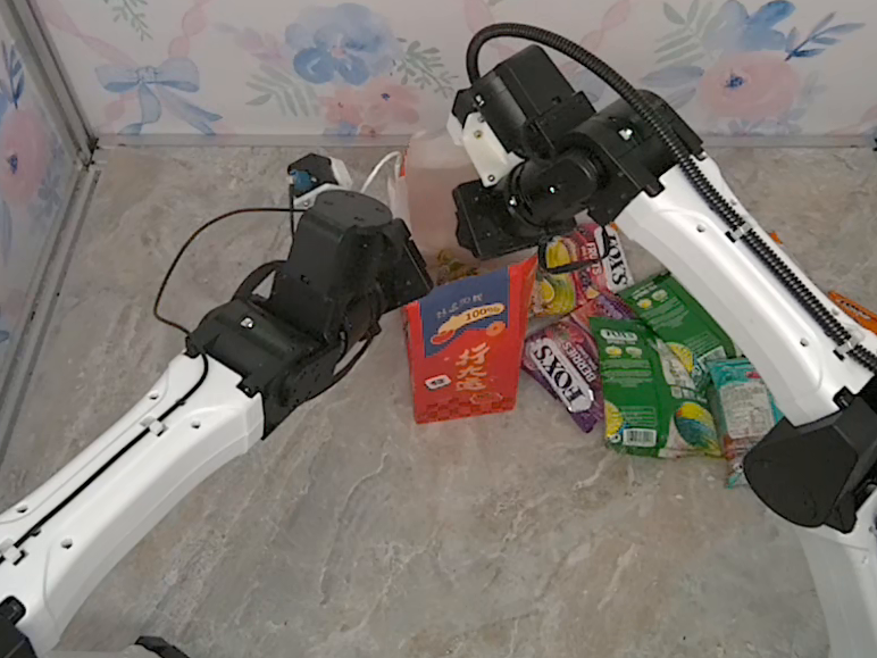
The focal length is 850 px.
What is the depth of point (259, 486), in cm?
90.7
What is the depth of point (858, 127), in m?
1.261
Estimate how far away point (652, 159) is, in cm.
55.2
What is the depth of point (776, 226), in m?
1.137
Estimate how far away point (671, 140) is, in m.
0.561
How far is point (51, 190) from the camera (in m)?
1.208
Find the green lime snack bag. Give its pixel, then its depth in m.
(633, 389), 0.935 m
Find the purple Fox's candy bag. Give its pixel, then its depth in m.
(567, 360), 0.969 m
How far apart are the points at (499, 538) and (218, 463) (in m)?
0.435
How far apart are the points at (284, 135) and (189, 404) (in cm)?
78.7
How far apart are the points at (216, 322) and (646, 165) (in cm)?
30.1
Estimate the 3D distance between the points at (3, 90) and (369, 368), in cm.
58.4
